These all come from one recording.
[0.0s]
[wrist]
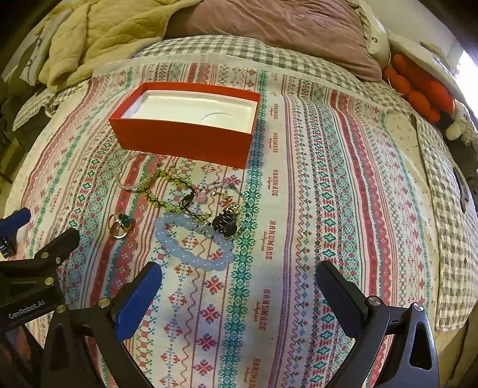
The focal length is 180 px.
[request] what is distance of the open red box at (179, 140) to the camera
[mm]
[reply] About 189 mm.
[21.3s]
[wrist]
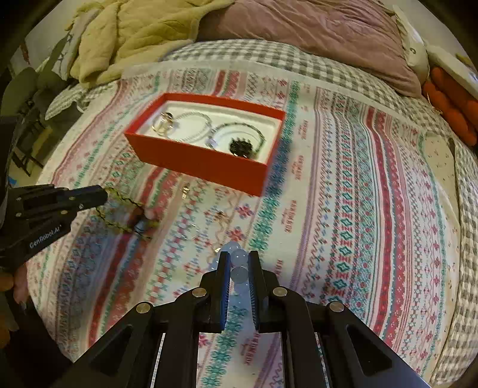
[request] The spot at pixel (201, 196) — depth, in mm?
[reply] About 203 mm.
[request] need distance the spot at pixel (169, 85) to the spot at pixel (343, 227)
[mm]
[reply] About 424 mm.
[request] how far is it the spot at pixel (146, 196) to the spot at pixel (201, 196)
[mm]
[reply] About 71 mm.
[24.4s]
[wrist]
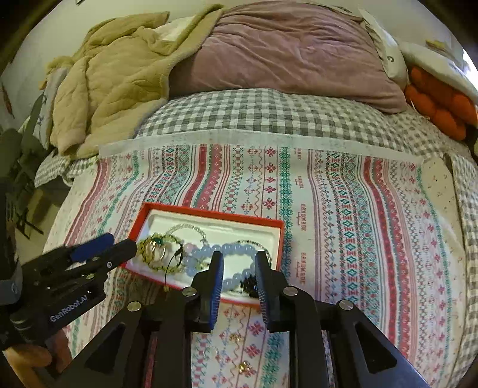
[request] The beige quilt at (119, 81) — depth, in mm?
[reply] About 434 mm.
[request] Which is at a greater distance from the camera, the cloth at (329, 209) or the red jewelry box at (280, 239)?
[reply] The cloth.
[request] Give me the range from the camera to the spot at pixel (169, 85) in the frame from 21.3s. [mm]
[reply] About 320 mm.
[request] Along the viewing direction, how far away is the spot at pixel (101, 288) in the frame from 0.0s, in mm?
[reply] About 137 mm.
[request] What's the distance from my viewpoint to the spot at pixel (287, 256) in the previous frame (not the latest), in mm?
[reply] About 174 mm.
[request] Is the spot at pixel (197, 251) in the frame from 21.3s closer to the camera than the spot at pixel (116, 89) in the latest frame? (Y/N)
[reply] Y.
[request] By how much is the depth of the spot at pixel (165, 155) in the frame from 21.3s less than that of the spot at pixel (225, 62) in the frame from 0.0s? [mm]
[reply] 96 mm.
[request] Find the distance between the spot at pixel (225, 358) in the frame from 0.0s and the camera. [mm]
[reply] About 127 mm.
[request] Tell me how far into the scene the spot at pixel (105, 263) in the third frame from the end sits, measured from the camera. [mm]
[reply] About 149 mm.
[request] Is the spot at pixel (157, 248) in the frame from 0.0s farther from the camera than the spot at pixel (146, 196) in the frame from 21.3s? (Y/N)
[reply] N.
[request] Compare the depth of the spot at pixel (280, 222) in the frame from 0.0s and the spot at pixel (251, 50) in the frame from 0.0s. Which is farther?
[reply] The spot at pixel (251, 50) in the frame from 0.0s.
